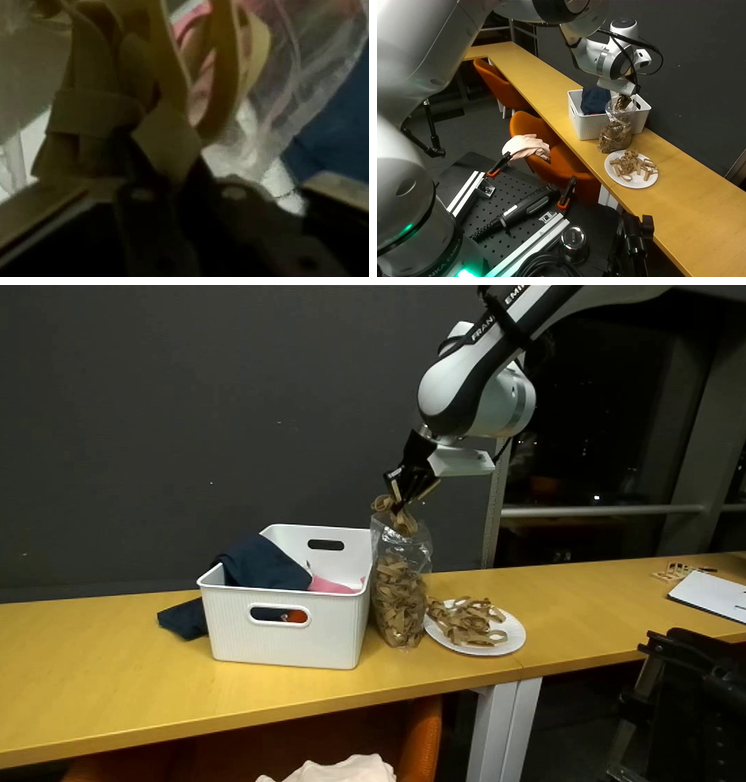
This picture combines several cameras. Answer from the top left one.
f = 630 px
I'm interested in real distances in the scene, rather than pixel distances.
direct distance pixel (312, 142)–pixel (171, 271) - 13 inches
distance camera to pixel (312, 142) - 17 inches
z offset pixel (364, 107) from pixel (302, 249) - 12 inches
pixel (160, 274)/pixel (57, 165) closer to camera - pixel (160, 274)
